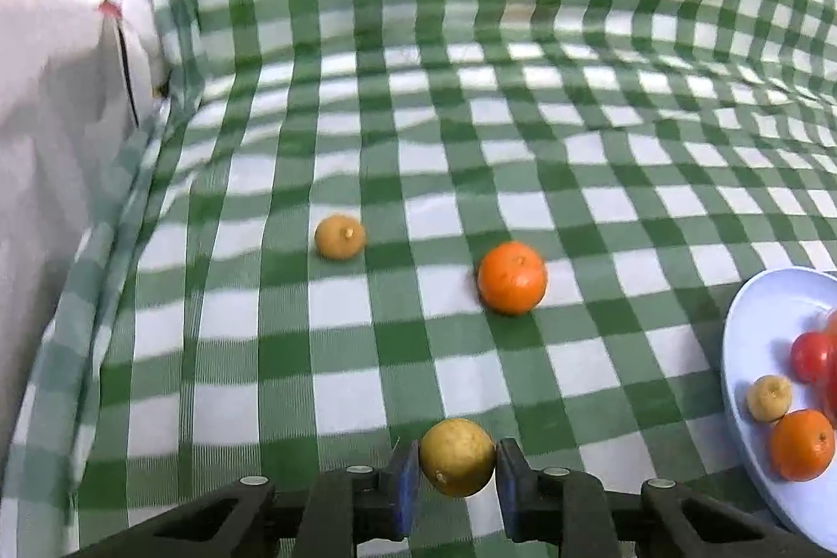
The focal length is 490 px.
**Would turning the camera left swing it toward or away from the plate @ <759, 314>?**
away from

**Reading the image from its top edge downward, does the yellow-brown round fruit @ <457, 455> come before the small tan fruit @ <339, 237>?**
no

